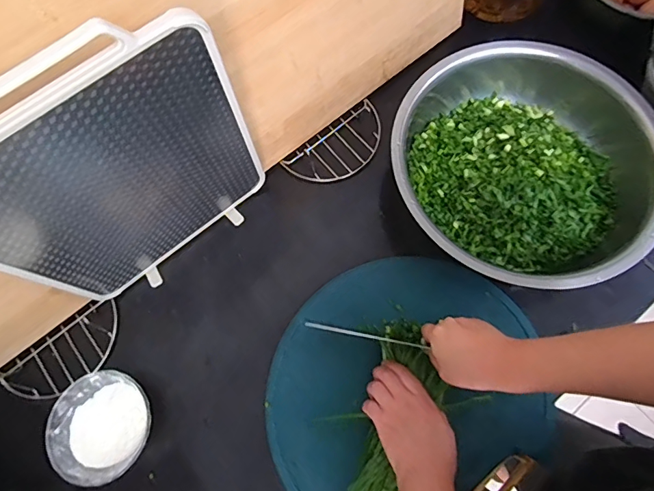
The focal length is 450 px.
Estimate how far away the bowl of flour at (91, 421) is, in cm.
55.7
